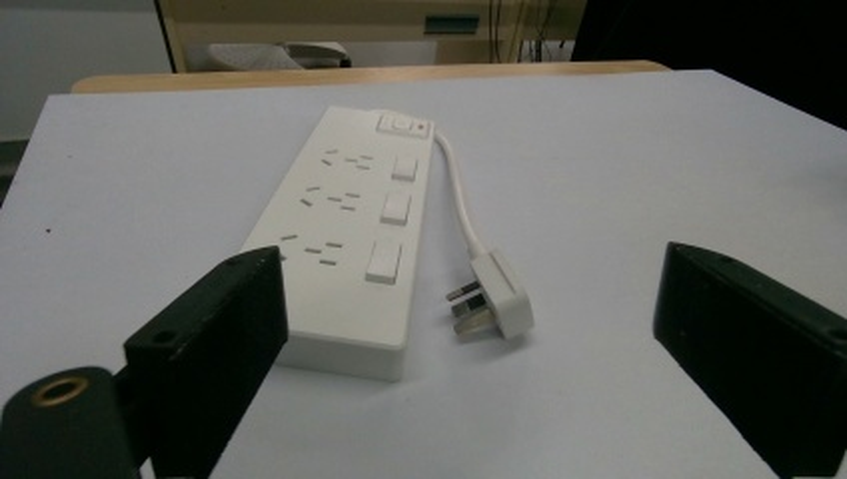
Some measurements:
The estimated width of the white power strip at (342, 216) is 8.3 centimeters.
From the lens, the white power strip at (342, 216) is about 23.7 centimeters away.
